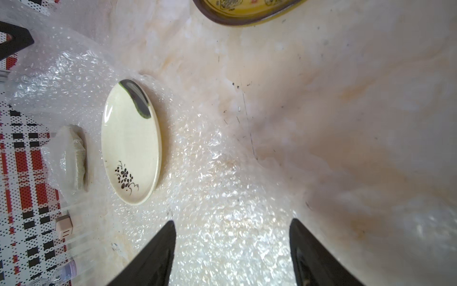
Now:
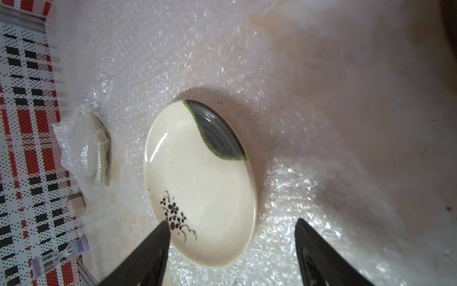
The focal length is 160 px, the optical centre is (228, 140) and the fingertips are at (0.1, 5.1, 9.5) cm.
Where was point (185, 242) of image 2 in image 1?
[130, 194]
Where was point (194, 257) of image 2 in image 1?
[134, 201]
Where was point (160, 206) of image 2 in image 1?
[114, 173]
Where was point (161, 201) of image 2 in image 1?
[115, 169]
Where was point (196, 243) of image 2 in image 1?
[137, 192]
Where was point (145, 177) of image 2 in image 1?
[102, 151]
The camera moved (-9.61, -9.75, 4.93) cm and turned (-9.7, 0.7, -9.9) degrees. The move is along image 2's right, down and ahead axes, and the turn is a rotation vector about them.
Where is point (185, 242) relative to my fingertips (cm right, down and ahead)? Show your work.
In image 1: (130, 194)
Lens distortion: small
Corrected for the turn = (130, 194) rotated by (9.7, -0.7, 9.9) degrees = (125, 149)
Disparity in y = 149 − 242 = -93 px
Pixels from centre = 149 − 140 = 9 px
Depth = (focal length × move down − pixels from centre × move ahead) / disparity = (160 × (-9.75) − 9 × 4.93) / (-93) = (-1560 − 44.37) / (-93) = -1604.37 / (-93) = 17.3 cm
Right of the camera ≈ -4.7 cm
Down from the camera ≈ 10.3 cm
Offset = (right, down, depth) − fingertips = (-4.7, 10.3, 17.3) − (0.1, 5.1, 9.5) = (-4.8, 5.2, 7.8) cm
If I closed now, would that point be between the fingertips? no
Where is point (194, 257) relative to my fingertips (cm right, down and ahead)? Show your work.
In image 1: (134, 201)
Lens distortion: small
Corrected for the turn = (134, 201) rotated by (9.7, -0.7, 9.9) degrees = (129, 156)
Disparity in y = 156 − 257 = -101 px
Pixels from centre = 156 − 140 = 16 px
Depth = (focal length × move down − pixels from centre × move ahead) / disparity = (160 × (-9.75) − 16 × 4.93) / (-101) = (-1560 − 78.88) / (-101) = -1638.88 / (-101) = 16.2 cm
Right of the camera ≈ -3.5 cm
Down from the camera ≈ 11.0 cm
Offset = (right, down, depth) − fingertips = (-3.5, 11.0, 16.2) − (0.1, 5.1, 9.5) = (-3.6, 5.9, 6.7) cm
If I closed now, would that point be between the fingertips? no
